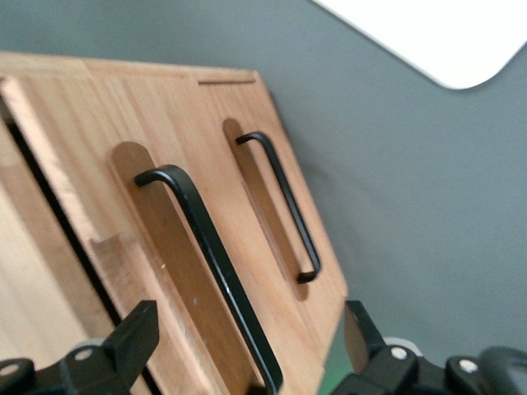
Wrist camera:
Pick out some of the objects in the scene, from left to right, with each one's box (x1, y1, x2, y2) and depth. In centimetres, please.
- wooden cabinet: [0, 53, 347, 394]; 17.5 cm
- white board: [313, 0, 527, 89]; 32.1 cm

